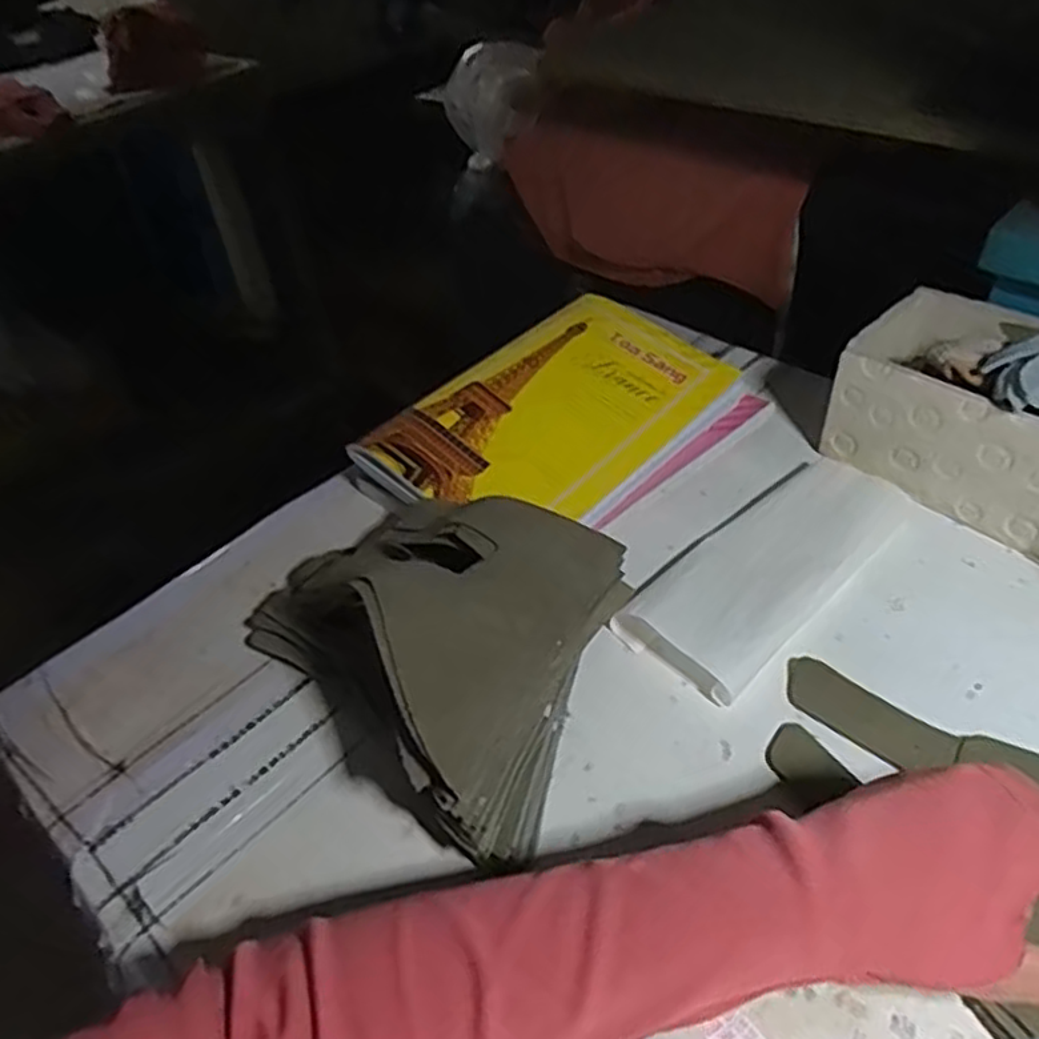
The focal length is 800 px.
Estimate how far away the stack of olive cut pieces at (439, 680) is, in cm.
44.2
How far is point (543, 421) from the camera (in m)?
0.57
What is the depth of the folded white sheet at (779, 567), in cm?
50.5
